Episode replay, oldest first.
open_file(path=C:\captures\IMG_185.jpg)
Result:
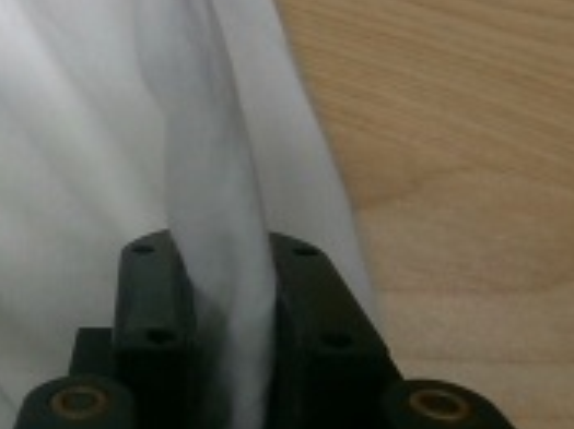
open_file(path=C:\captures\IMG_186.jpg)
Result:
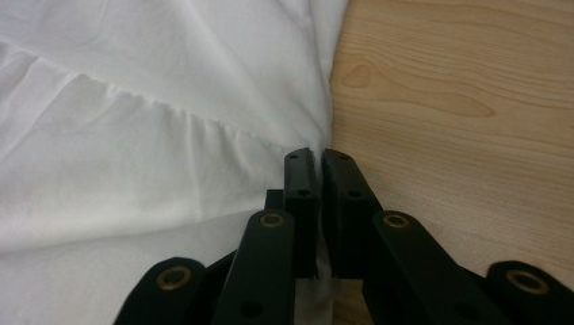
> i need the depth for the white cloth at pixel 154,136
~129mm
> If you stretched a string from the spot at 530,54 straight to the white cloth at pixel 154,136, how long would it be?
~175mm
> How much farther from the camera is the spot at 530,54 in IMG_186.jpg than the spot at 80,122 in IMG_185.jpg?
26mm
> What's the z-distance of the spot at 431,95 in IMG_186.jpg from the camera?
~131mm
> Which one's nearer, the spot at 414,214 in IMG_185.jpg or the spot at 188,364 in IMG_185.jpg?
the spot at 188,364 in IMG_185.jpg
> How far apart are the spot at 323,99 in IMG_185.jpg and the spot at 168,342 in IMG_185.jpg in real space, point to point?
~78mm
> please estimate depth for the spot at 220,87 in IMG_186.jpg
~137mm
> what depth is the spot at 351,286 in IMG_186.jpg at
~86mm
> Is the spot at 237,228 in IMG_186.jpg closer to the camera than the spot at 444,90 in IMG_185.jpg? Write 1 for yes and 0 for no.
1
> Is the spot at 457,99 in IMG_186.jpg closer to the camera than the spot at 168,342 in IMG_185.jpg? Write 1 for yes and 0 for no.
0
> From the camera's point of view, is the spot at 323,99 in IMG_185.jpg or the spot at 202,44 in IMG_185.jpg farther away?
the spot at 323,99 in IMG_185.jpg
